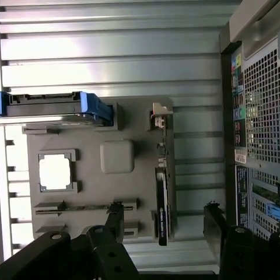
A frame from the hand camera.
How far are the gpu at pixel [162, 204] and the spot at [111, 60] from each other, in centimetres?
22.1 centimetres
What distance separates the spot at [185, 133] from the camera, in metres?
0.345 metres
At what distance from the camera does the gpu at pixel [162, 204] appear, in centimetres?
26.7 centimetres
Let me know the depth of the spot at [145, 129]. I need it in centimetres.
34.2 centimetres
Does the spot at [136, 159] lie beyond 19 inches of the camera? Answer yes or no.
no
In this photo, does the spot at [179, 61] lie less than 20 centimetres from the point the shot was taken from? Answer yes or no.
no
